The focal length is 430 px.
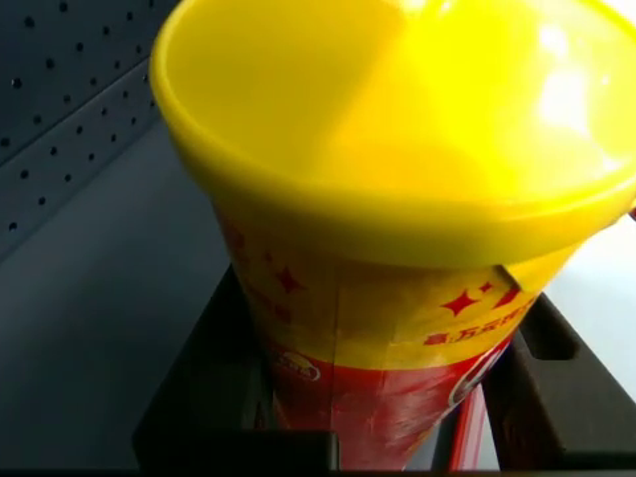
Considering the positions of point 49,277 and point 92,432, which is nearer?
point 92,432

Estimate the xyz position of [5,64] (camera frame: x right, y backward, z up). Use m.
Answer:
(-0.178, -0.256, 0.100)

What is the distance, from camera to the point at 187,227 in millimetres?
314

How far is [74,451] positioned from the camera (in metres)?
0.22

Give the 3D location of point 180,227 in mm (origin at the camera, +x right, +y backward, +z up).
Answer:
(-97, -314, 8)

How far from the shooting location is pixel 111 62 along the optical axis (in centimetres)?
33.1

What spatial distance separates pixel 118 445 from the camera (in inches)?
8.73

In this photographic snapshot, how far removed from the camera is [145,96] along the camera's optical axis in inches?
14.70

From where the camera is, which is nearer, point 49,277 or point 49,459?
point 49,459

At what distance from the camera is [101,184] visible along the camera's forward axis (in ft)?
1.12

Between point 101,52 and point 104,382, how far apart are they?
0.746 ft

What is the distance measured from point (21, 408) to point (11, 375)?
2.2 cm

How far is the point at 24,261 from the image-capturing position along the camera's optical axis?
29.3 centimetres

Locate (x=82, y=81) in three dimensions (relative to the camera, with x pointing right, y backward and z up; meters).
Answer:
(-0.164, -0.311, 0.110)

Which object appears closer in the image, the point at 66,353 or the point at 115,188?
the point at 66,353

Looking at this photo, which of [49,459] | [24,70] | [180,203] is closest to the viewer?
[49,459]

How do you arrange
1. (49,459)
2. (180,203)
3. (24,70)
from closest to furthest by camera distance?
(49,459)
(24,70)
(180,203)

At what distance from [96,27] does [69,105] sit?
0.06 m

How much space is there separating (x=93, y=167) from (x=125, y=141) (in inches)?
1.48

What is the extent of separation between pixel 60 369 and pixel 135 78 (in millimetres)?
230

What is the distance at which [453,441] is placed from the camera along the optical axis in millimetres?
222

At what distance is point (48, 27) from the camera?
27.2cm

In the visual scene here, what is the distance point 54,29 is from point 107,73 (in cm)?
5.4
